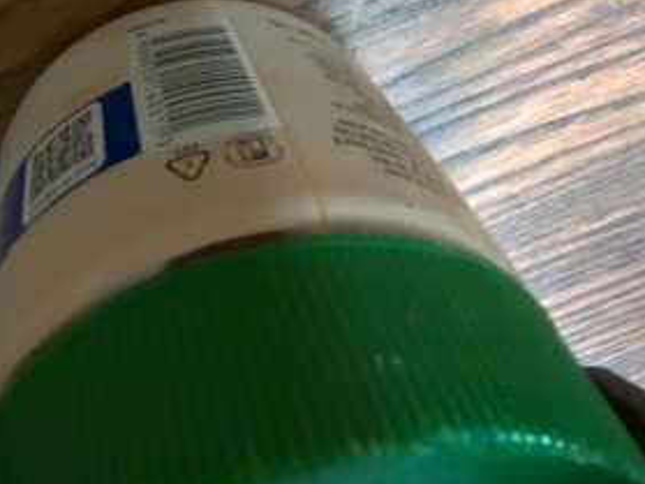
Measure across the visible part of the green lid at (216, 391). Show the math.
Real span ≈ 5.2 cm
Opposite edges: (3, 391), (597, 391)
Span in the image = 597 − 3 = 594 px
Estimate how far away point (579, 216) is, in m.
0.16
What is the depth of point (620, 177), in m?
0.16
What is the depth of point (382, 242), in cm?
6.7
